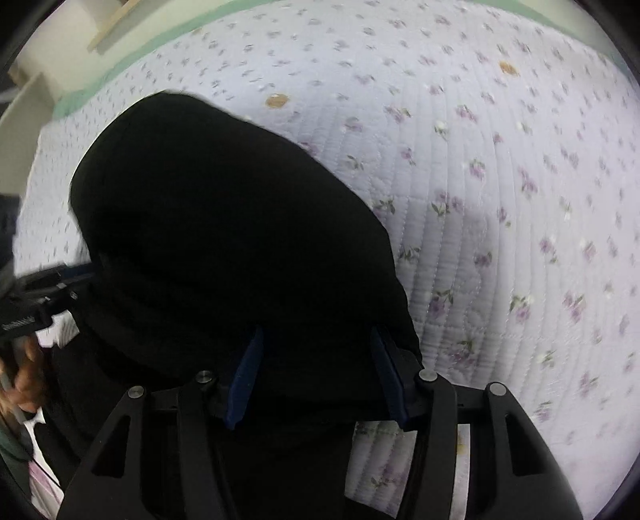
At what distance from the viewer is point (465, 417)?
0.200 feet
